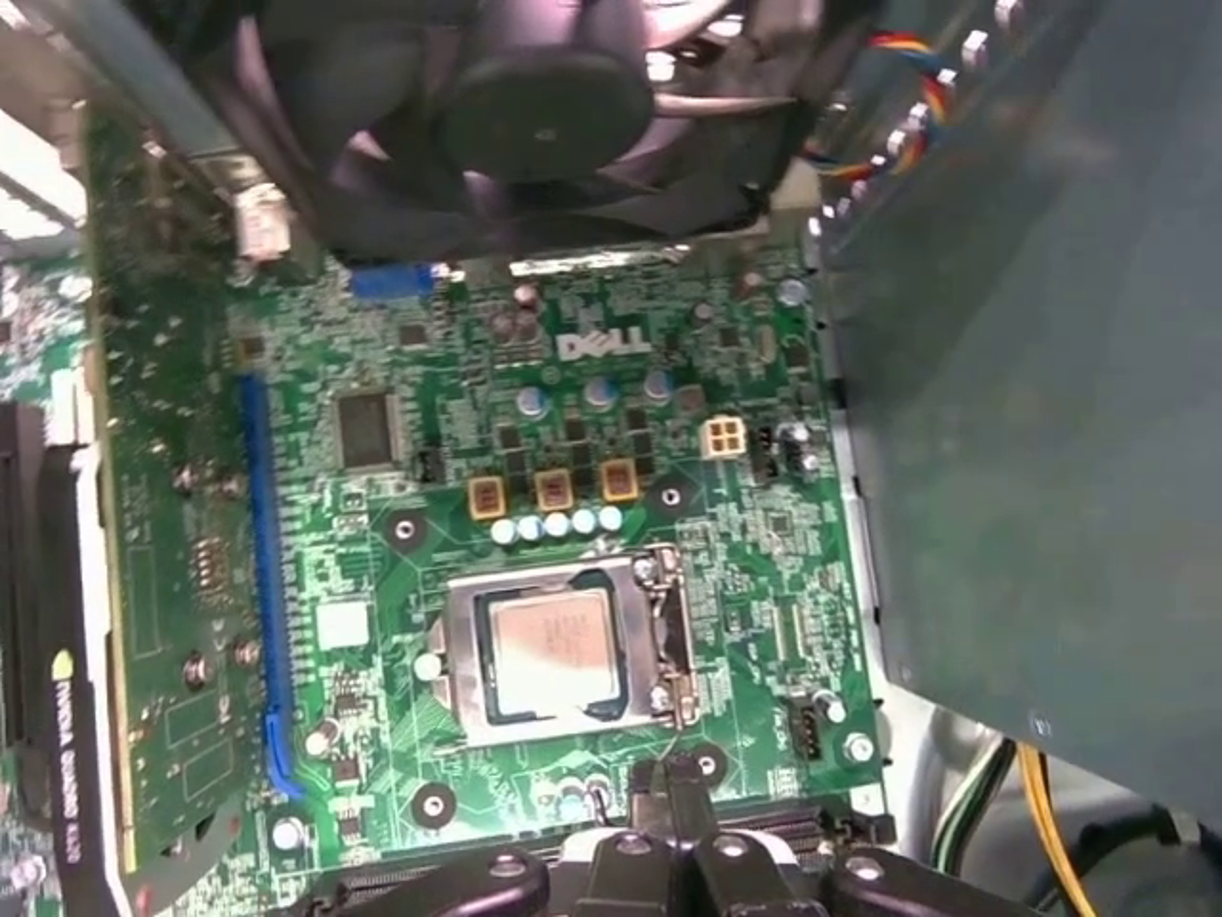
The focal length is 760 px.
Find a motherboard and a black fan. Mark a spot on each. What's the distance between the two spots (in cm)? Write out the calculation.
Motherboard: pixel (472, 539), depth ≈ 21.2 cm
Black fan: pixel (426, 128), depth ≈ 12.3 cm
Gap in the image plane ≈ 7.6 cm
Depth gap = 21.2 − 12.3 = 8.9 cm
Straight-line distance = √(gap in the image plane² + depth gap²) = √(7.6² + 8.9²) = 11.7 cm
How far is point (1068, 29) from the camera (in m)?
0.12
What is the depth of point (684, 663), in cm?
20.9
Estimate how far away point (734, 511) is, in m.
0.22
